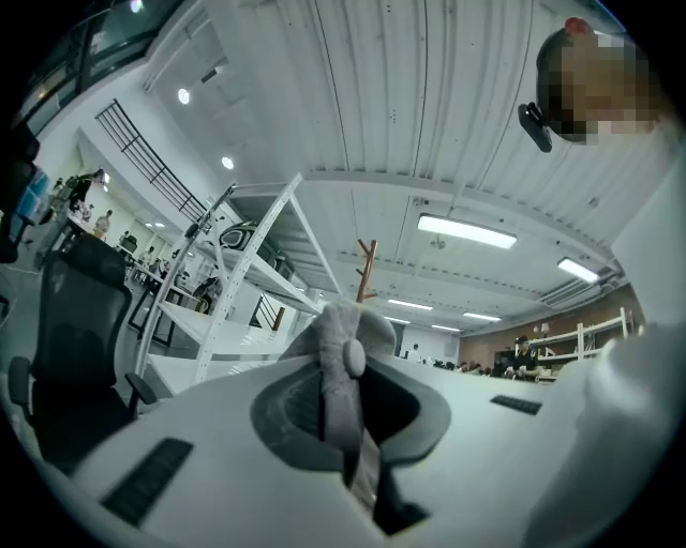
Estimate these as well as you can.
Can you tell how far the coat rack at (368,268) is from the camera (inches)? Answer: 28.9
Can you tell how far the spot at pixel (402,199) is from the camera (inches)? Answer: 69.3
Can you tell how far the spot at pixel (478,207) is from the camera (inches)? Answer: 48.9
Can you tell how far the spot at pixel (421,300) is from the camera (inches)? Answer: 169.7
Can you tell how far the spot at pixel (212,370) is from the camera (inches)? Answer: 19.4
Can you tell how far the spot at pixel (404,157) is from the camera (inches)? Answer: 51.3
